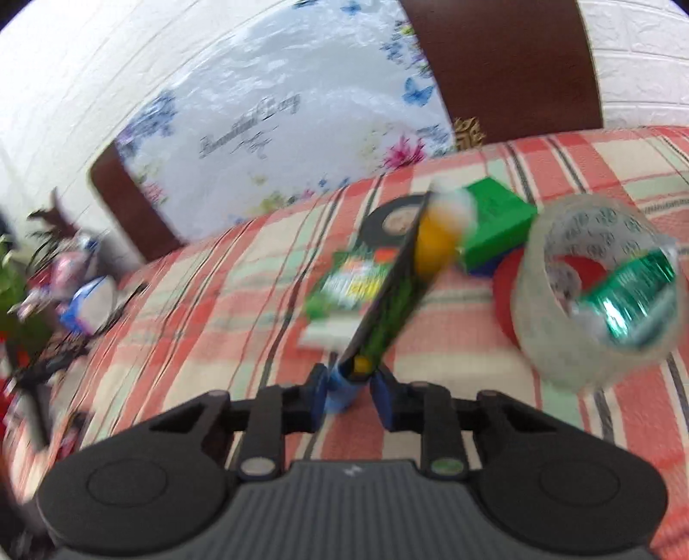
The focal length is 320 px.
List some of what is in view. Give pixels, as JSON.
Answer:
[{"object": "marker", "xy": [387, 310]}, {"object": "clear tape roll", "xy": [598, 284]}]

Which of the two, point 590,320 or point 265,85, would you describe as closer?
point 590,320

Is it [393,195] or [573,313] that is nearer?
[573,313]

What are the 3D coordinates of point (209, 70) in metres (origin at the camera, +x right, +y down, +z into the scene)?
(-0.178, -0.281, 0.293)

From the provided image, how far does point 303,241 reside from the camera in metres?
0.31

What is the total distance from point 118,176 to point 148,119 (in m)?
0.15

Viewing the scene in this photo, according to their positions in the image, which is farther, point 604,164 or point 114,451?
point 604,164

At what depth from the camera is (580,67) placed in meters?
0.21

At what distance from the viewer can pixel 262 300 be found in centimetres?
26.7

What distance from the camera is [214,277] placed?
1.110 ft

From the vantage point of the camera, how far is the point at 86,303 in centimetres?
40.8

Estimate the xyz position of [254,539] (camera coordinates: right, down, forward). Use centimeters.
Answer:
(-1.5, 3.7, 3.7)

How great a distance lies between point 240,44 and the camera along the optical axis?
0.27 metres

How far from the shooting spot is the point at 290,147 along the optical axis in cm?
36.2

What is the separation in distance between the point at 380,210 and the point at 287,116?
7.44 inches

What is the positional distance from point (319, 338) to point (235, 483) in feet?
0.47

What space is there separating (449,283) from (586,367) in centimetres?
11.3

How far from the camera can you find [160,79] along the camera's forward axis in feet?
1.03
